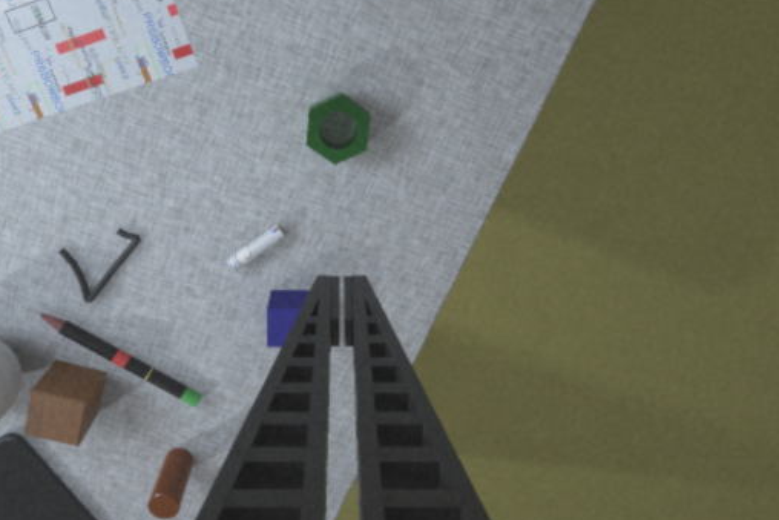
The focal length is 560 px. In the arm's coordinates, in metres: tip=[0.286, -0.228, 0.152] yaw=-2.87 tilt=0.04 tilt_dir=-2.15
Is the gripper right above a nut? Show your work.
Nut: pixel (341, 148)
Spot straight below the gripper: (331, 132)
Error right in the image ≈ 0.006 m
Error up in the image ≈ -0.007 m
Image right, in the arm's axes = (cos(yaw), sin(yaw)) = (cos(-2.87), sin(-2.87)) = (-0.963, -0.268)
Image up, in the arm's axes = (-sin(yaw), cos(yaw)) = (0.268, -0.963)
Move = error right × image right + error up × image up = 0.006 × (-0.963, -0.268) + (-0.007) × (0.268, -0.963) = (-0.008, 0.005) m
Goal = tip + move = (0.286, -0.228) + (-0.008, 0.005) = (0.278, -0.223) m
Distance to move = √((-0.008)² + 0.005²) = 0.009 m
Lined up (within 0.02 m)? 0.009 < 0.02, so yes
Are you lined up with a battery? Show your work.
Battery: pixel (256, 247)
Spot straight below the gripper: (331, 132)
Error right in the image ≈ -0.051 m
Error up in the image ≈ -0.076 m
Image right, in the arm's axes = (cos(yaw), sin(yaw)) = (cos(-2.87), sin(-2.87)) = (-0.963, -0.268)
Image up, in the arm's axes = (-sin(yaw), cos(yaw)) = (0.268, -0.963)
Move = error right × image right + error up × image up = -0.051 × (-0.963, -0.268) + (-0.076) × (0.268, -0.963) = (0.029, 0.087) m
Goal = tip + move = (0.286, -0.228) + (0.029, 0.087) = (0.315, -0.141) m
Distance to move = √(0.029² + 0.087²) = 0.092 m
Lined up (within 0.02 m)? 0.092 ≥ 0.02, so no
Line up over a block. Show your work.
Block: pixel (282, 313)
Spot straight below the gripper: (331, 132)
Error right in the image ≈ -0.034 m
Error up in the image ≈ -0.116 m
Image right, in the arm's axes = (cos(yaw), sin(yaw)) = (cos(-2.87), sin(-2.87)) = (-0.963, -0.268)
Image up, in the arm's axes = (-sin(yaw), cos(yaw)) = (0.268, -0.963)
Move = error right × image right + error up × image up = -0.034 × (-0.963, -0.268) + (-0.116) × (0.268, -0.963) = (0.002, 0.121) m
Goal = tip + move = (0.286, -0.228) + (0.002, 0.121) = (0.288, -0.107) m
Distance to move = √(0.002² + 0.121²) = 0.121 m
Lined up already (within 0.02 m)? 0.121 ≥ 0.02, so no
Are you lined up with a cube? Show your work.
Cube: pixel (65, 402)
Spot straight below the gripper: (331, 132)
Error right in the image ≈ -0.183 m
Error up in the image ≈ -0.176 m
Image right, in the arm's axes = (cos(yaw), sin(yaw)) = (cos(-2.87), sin(-2.87)) = (-0.963, -0.268)
Image up, in the arm's axes = (-sin(yaw), cos(yaw)) = (0.268, -0.963)
Move = error right × image right + error up × image up = -0.183 × (-0.963, -0.268) + (-0.176) × (0.268, -0.963) = (0.129, 0.219) m
Goal = tip + move = (0.286, -0.228) + (0.129, 0.219) = (0.415, -0.009) m
Distance to move = √(0.129² + 0.219²) = 0.254 m
Lined up (within 0.02 m)? 0.254 ≥ 0.02, so no
